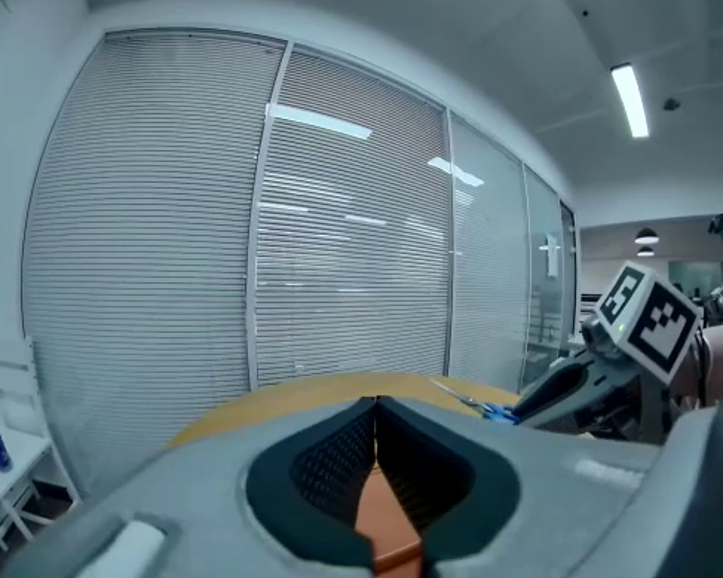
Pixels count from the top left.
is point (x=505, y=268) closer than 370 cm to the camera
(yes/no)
Yes.

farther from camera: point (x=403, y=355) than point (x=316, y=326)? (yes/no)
Yes.

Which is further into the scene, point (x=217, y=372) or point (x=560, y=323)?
Point (x=560, y=323).

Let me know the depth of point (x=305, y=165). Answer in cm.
92.3 cm.

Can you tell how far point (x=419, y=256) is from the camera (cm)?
120.7 cm.

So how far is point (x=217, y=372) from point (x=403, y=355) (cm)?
88.7 cm.

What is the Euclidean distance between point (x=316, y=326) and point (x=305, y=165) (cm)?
71.5 cm.

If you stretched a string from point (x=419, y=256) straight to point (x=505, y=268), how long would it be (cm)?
94.0 cm.

